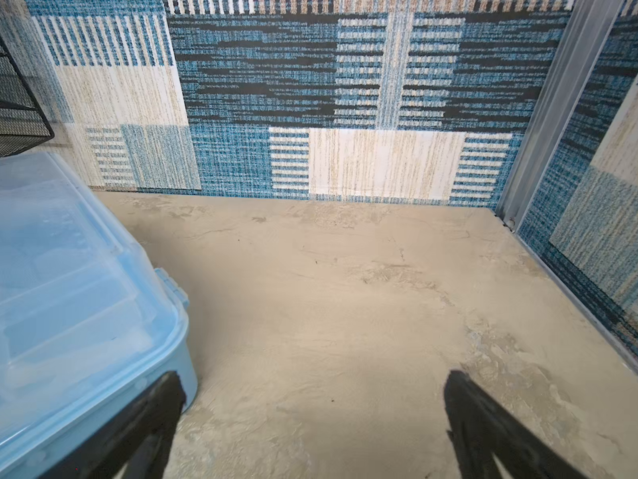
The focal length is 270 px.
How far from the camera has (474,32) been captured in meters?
0.373

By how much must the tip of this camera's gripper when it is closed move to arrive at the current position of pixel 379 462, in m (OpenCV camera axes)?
(0.042, 0.087, 0.083)

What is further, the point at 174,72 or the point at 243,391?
the point at 174,72

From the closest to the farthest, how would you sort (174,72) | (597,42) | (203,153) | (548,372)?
1. (548,372)
2. (597,42)
3. (174,72)
4. (203,153)

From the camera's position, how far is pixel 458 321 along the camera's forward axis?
10.60 inches

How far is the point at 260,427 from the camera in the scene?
191mm

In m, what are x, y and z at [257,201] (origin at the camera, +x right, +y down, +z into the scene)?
(-0.106, -0.060, 0.460)

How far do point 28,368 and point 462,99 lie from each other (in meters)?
0.534

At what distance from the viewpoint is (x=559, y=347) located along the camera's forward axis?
9.85 inches

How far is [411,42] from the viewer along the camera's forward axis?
38.5cm

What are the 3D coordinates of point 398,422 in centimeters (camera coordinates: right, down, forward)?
(5.7, 12.3, 19.6)

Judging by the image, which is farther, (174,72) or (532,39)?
(174,72)

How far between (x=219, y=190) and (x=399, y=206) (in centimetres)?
33.6

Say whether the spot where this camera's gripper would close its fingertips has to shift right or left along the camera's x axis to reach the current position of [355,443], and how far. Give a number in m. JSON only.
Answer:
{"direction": "right", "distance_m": 0.028}

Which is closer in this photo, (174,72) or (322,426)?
(322,426)

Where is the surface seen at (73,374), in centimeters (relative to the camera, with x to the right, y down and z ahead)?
(-13.2, 6.8, 14.2)

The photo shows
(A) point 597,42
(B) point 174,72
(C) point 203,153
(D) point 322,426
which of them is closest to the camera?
(D) point 322,426

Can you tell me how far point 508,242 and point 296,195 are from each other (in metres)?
0.345

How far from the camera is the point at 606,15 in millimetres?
329

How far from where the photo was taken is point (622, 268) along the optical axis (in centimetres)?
30.9

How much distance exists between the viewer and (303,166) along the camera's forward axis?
48.7 cm

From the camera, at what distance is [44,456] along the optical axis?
12.6 cm

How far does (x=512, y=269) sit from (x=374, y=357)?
0.727 ft

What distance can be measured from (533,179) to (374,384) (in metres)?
0.418

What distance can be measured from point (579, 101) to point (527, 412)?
1.273 ft

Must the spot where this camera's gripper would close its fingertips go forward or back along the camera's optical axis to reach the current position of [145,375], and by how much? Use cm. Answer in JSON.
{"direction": "forward", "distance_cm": 5.4}

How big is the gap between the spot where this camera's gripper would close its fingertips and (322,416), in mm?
125
